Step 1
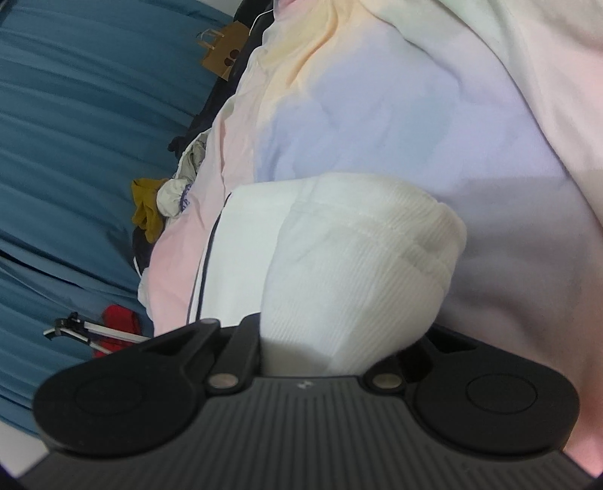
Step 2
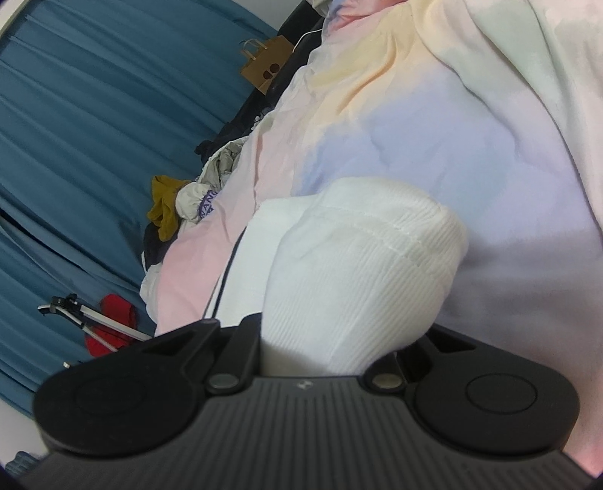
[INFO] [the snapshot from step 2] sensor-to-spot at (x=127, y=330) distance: 1.074 meters.
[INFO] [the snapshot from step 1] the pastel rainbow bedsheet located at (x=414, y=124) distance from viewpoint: 0.138 meters.
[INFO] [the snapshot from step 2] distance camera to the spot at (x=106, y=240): 1.185 meters.
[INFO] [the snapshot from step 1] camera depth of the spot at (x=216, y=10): 1.220 meters.
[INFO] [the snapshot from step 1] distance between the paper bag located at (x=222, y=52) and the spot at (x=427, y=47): 1.294 meters.
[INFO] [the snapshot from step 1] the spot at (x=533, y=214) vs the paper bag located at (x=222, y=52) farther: The paper bag located at (x=222, y=52).
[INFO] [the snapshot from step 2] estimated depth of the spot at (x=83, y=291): 1.141 meters.
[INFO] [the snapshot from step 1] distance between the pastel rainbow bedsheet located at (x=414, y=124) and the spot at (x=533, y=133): 0.067 meters.
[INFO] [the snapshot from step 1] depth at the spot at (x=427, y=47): 0.133 meters.
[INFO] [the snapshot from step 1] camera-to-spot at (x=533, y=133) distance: 0.083 meters.
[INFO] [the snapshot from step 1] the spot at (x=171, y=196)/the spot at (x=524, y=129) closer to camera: The spot at (x=524, y=129).
